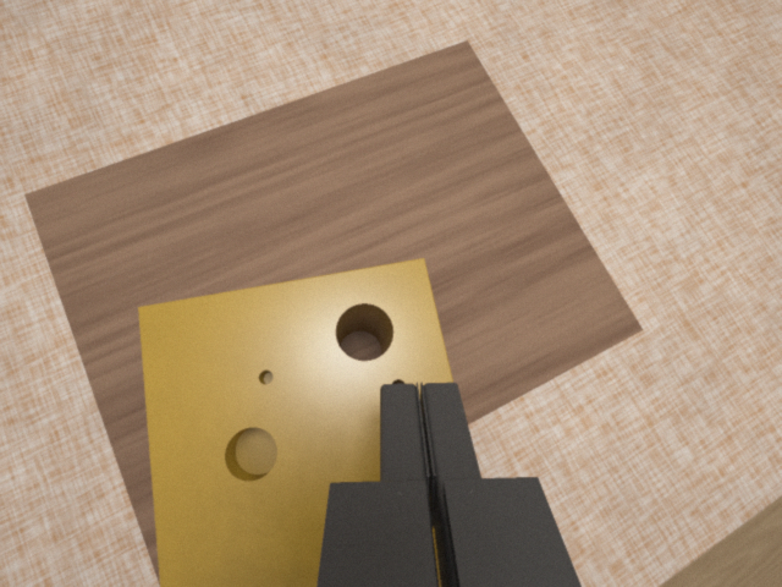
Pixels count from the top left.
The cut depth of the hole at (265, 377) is 1.1 cm.
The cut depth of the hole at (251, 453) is 1.6 cm.
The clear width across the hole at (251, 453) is 1.9 cm.
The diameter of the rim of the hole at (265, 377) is 0.6 cm.
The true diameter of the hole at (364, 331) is 2.4 cm.
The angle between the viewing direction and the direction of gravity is 15 deg.
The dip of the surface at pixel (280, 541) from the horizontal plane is 0 deg.
